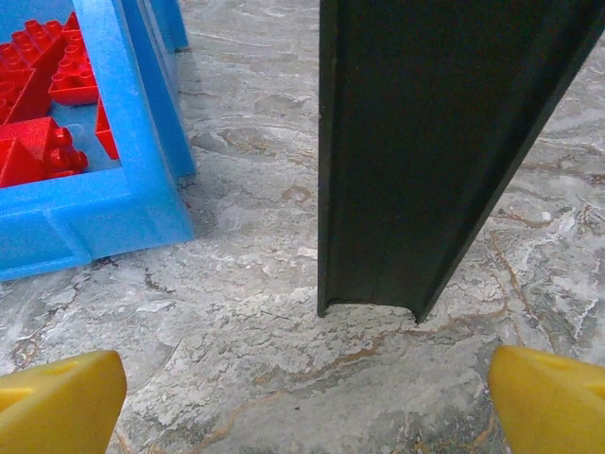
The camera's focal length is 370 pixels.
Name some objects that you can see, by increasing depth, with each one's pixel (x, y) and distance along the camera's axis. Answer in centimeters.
blue plastic bin: [131, 202], 12.5 cm
red toy brick: [18, 165], 15.0 cm
red toy brick: [50, 145], 17.4 cm
red toy brick: [103, 133], 18.6 cm
red toy brick: [24, 96], 21.1 cm
red toy brick: [74, 83], 23.0 cm
red toy brick: [40, 46], 24.8 cm
red toy brick: [72, 23], 26.0 cm

